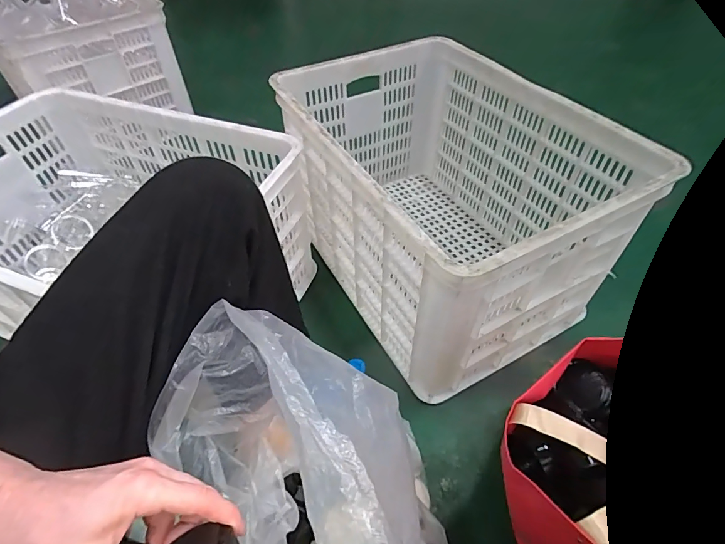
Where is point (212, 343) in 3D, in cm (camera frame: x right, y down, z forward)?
(-14.0, 6.7, 37.3)

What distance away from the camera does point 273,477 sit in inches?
18.74

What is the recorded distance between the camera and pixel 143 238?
1.226 ft

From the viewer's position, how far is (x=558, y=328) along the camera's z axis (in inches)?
29.92

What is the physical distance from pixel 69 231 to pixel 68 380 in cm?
62.9

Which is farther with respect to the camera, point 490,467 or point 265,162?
point 265,162

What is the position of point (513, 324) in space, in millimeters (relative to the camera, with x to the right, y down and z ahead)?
(237, 82, 625)

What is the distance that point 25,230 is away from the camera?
31.85 inches

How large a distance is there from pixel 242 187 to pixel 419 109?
2.224 feet

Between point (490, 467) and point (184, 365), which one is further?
point (490, 467)

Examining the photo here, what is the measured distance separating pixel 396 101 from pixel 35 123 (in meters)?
0.747

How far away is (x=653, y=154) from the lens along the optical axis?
562 mm

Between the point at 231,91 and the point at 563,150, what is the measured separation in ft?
4.404

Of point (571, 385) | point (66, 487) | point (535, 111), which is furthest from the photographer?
point (535, 111)

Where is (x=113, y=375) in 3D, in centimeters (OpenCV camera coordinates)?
(-21.6, 9.0, 34.6)

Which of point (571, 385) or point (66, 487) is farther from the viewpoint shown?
point (571, 385)

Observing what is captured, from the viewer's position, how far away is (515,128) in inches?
30.45

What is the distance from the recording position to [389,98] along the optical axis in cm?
90.6

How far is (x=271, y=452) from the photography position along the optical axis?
0.484 metres

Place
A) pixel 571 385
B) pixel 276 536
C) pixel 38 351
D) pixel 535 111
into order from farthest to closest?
pixel 535 111
pixel 571 385
pixel 276 536
pixel 38 351

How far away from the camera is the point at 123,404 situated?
34.3cm

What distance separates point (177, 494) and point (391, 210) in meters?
0.367

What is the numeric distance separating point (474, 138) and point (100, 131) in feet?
2.621
